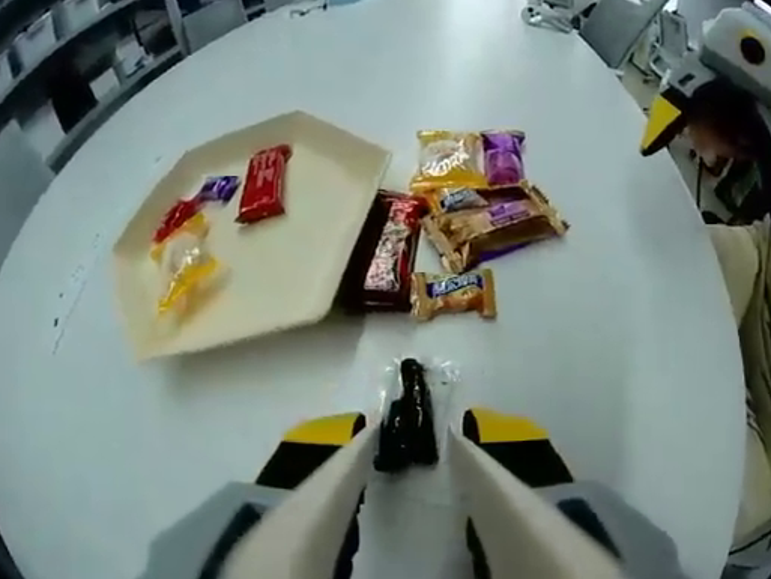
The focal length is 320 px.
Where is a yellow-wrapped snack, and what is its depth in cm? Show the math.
Location: (450, 163)
Edges: (420, 162), (480, 162)
Apparent size = 480 - 420 = 60 px
Physical size ≈ 4.2 cm
Depth = focal length × physical size / apparent size = 320 × 4.2 / 60 = 22.4 cm
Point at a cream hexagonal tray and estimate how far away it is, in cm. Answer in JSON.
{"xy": [286, 260], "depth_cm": 17.7}
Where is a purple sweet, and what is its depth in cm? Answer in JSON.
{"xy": [502, 145], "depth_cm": 21.8}
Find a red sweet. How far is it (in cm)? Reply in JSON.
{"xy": [262, 197], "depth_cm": 19.1}
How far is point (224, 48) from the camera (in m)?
0.590
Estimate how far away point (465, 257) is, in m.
0.172
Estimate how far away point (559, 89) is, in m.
0.319
